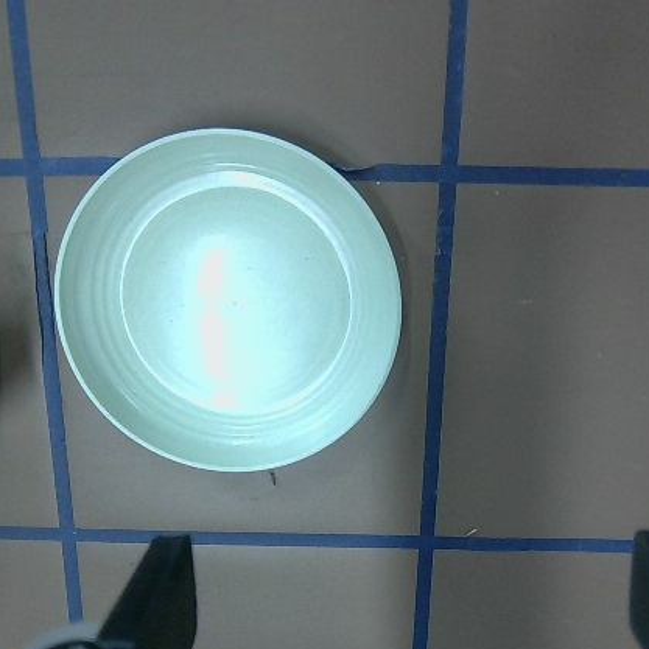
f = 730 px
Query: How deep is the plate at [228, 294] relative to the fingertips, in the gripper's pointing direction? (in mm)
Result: 280
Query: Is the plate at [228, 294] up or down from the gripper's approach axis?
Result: up
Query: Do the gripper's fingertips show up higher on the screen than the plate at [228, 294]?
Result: No
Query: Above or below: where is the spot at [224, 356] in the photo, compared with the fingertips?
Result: Above
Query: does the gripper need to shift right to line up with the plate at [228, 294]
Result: No
